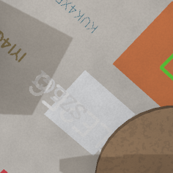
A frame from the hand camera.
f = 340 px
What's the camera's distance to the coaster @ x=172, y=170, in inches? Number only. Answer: 7.9
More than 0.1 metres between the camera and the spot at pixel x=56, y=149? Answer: yes
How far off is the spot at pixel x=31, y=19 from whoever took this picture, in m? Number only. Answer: 0.177
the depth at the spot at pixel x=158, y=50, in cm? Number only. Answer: 18.6
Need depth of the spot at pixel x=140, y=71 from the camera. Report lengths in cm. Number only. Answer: 18.8
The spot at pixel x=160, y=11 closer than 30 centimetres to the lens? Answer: yes
